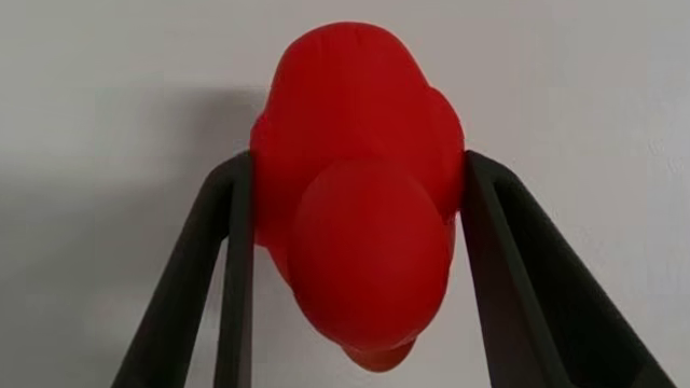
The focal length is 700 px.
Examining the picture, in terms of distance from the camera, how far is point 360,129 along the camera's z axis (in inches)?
4.24

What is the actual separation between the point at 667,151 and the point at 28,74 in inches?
6.17

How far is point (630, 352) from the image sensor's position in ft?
0.269

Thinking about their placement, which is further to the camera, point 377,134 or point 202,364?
point 202,364

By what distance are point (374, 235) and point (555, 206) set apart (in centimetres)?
8.4

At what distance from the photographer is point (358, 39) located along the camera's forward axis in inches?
4.53

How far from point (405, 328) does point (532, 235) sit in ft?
0.075

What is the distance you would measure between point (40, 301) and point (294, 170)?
0.326 ft

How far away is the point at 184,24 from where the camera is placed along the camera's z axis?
0.561 feet

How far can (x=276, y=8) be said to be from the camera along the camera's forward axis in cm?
17.0

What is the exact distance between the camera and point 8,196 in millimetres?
174

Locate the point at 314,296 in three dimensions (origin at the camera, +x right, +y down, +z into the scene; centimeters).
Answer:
(-0.4, 1.5, 9.8)

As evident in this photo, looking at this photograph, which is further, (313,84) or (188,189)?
(188,189)

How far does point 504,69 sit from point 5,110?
0.124 metres

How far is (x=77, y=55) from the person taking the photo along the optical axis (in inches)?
6.79

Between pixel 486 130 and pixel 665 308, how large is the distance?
0.059 metres

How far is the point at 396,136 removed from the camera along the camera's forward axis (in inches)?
4.28

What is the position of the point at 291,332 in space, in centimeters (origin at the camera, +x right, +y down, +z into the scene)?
(-1.3, 3.4, 17.0)

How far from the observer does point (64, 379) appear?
0.568 ft

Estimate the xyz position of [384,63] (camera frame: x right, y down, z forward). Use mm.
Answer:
(6, -21, 113)
